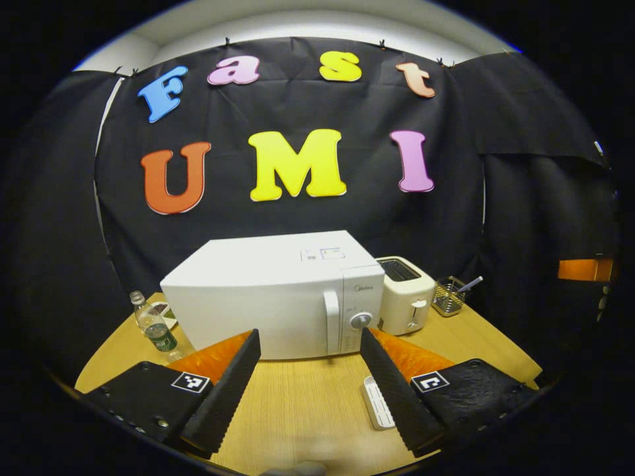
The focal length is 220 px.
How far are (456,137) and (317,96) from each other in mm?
619

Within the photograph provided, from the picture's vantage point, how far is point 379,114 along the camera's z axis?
68.7cm

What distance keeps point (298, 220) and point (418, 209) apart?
47.8cm

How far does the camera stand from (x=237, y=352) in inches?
4.08

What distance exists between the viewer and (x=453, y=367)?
0.065 meters

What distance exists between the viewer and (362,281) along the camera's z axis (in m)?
0.324

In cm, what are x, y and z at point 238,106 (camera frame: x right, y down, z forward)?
(-29.6, -56.9, 61.2)

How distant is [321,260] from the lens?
0.375m

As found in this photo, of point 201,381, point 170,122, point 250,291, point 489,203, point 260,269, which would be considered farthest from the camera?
point 489,203

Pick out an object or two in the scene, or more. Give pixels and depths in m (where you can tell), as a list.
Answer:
- tabletop [303,403]
- small dish [163,311]: 0.502 m

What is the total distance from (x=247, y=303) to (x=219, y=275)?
71mm

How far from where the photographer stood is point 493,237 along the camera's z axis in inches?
27.08

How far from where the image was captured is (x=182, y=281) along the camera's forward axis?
11.49 inches

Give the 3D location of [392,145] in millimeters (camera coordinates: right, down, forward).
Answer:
(293, -412, 715)

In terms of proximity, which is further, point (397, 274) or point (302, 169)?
point (302, 169)

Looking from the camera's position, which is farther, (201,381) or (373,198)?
(373,198)

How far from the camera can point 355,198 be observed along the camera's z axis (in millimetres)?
753

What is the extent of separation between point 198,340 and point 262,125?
2.547 ft
